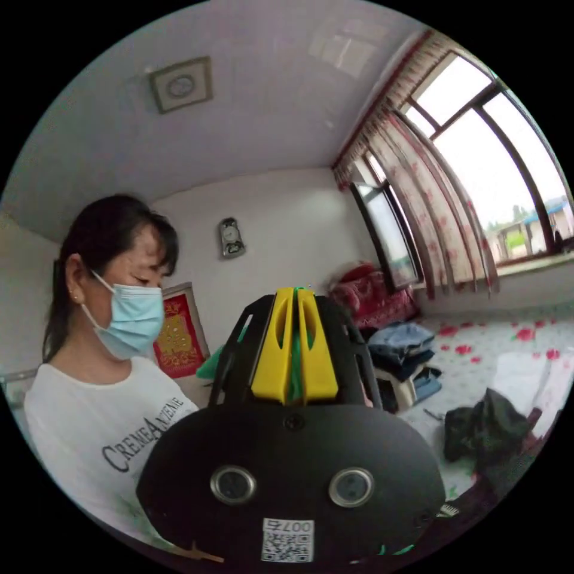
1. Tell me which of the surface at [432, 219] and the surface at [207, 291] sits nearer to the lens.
surface at [432, 219]
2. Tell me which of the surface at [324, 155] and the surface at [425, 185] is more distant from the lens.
surface at [324, 155]
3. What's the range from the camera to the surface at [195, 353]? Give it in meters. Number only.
2.43
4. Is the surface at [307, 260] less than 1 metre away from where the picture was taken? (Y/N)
N
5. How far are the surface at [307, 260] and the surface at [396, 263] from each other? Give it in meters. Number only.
1.35
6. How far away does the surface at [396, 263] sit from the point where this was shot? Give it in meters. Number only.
2.17
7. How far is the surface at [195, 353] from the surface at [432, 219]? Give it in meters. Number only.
3.91
